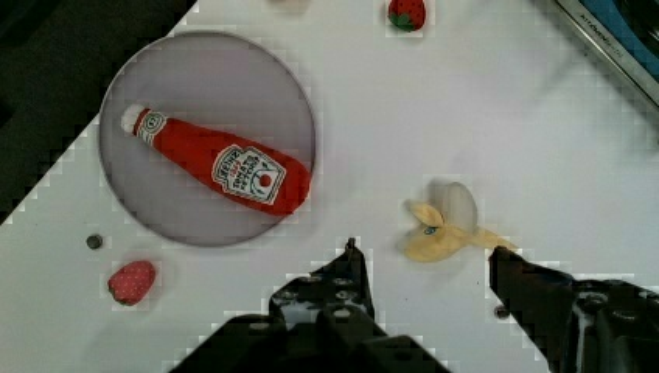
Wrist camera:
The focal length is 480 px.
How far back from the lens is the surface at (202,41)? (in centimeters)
Approximately 55.1 centimeters.
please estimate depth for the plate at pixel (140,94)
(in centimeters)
Around 54.8 centimeters.
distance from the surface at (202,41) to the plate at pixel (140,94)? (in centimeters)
Straight line: 9.3 centimeters.
